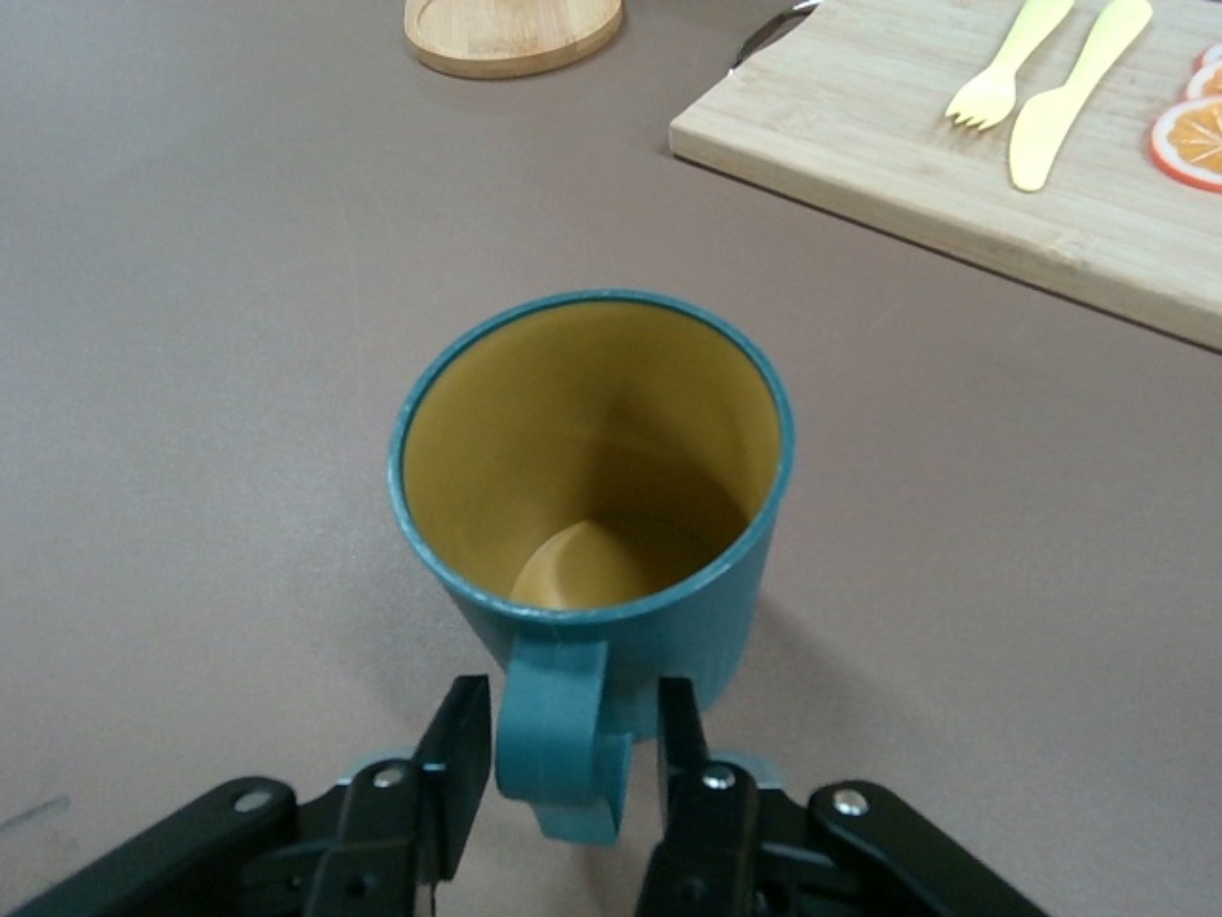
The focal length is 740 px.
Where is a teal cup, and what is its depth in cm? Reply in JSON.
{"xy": [592, 449], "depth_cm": 22.3}
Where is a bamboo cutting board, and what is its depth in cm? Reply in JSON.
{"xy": [829, 119], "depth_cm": 35.2}
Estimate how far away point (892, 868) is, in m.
0.094
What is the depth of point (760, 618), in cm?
22.8
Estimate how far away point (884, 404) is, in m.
0.271
